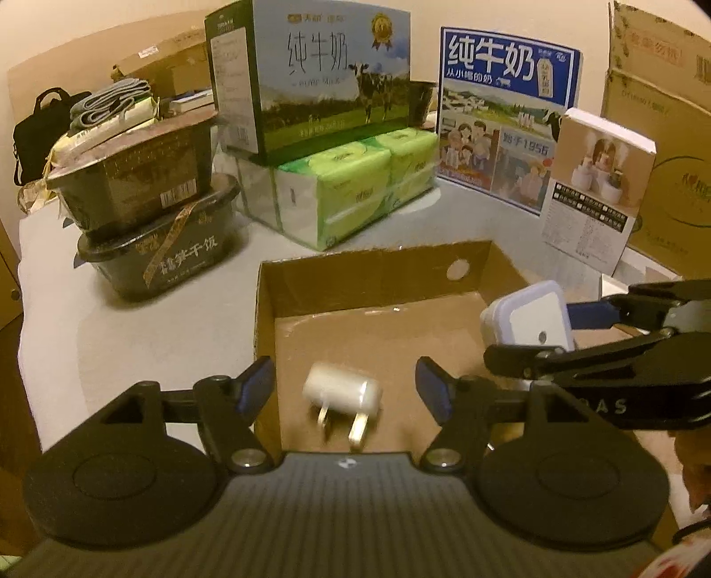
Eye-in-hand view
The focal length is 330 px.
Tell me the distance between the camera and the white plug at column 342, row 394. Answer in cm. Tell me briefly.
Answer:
Approximately 19.0 cm.
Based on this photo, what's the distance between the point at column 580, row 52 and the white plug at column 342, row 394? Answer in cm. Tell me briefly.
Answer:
That's roughly 50.4 cm.
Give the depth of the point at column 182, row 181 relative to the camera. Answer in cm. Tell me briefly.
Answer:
Its depth is about 30.0 cm.
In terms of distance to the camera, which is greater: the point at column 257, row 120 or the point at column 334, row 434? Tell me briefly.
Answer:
the point at column 257, row 120
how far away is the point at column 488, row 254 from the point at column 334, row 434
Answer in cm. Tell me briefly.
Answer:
Looks like 20.9 cm.
